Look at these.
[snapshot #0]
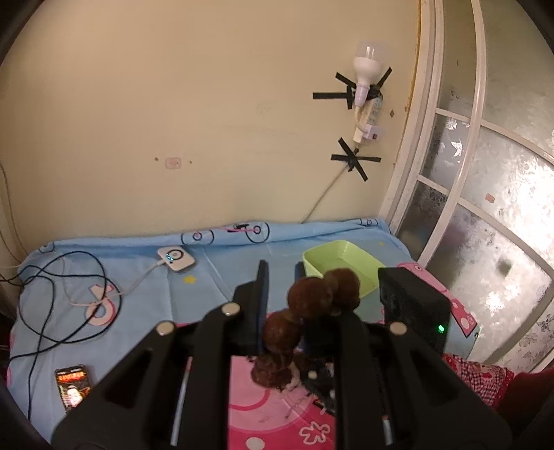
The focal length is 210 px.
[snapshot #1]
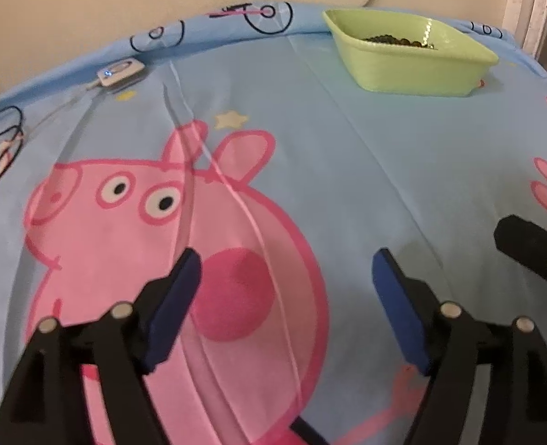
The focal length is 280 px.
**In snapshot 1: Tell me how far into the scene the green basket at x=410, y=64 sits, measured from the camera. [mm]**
197 mm

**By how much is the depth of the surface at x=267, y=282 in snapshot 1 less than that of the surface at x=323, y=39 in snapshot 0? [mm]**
257 mm

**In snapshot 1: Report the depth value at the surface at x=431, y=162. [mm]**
172 mm

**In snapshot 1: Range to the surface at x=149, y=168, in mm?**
187 mm

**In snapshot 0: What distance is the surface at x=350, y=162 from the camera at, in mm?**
618 mm

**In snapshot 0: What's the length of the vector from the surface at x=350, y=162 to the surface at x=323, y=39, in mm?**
376 mm

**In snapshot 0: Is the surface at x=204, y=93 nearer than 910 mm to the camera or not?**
yes

